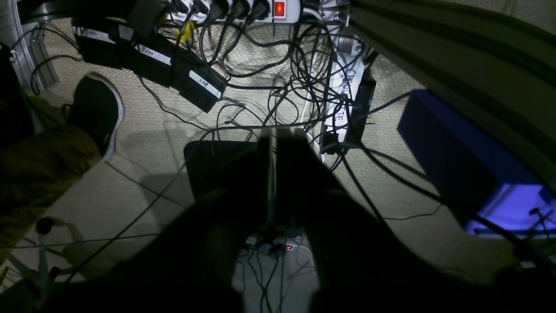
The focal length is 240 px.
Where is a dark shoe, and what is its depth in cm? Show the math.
Position in the image: (97, 108)
Endpoints: (71, 109), (120, 122)
Span in the image = √((120 - 71)² + (122 - 109)²) = 51 px
Real span ≈ 15.6 cm
Depth = focal length × real span / span in the image = 240 × 15.6 / 51 = 73.4 cm
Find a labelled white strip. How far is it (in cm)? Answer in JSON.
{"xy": [193, 75], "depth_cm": 61.4}
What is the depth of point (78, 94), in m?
0.716
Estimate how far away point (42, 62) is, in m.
0.683
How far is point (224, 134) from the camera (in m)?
0.762
